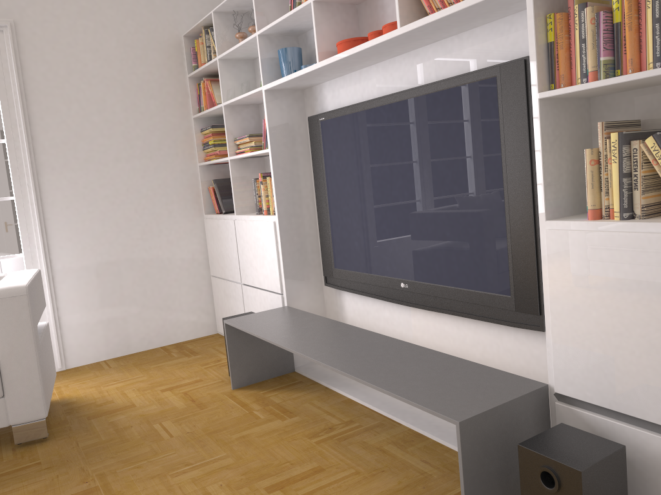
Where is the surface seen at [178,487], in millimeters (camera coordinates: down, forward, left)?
(1062, 2407, 639)

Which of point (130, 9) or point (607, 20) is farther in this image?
point (130, 9)

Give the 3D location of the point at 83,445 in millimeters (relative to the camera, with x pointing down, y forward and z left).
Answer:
(1069, 2907, 1254)

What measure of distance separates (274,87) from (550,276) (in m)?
2.18

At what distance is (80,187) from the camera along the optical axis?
4261 millimetres

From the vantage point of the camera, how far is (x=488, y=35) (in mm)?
2384

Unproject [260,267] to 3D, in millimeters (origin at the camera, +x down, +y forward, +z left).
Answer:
(222, 3929, 481)

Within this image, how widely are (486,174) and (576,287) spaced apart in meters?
0.70

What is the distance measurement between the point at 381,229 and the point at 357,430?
103cm

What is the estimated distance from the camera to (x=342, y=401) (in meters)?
3.16

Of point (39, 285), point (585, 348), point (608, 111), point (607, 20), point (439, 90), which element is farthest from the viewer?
point (39, 285)

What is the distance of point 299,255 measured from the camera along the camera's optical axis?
3726mm

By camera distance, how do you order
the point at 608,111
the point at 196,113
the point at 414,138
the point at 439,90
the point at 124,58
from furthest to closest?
the point at 196,113 → the point at 124,58 → the point at 414,138 → the point at 439,90 → the point at 608,111

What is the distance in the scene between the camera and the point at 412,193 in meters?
2.81

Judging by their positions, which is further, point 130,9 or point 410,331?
point 130,9

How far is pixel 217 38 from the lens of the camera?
4.08 metres

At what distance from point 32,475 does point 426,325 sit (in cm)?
201

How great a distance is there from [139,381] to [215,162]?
5.60 ft

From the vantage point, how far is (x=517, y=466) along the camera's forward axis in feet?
6.39

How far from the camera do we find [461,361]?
2335 millimetres

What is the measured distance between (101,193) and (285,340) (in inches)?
88.8

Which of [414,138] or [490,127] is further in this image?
[414,138]

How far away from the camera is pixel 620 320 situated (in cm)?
174
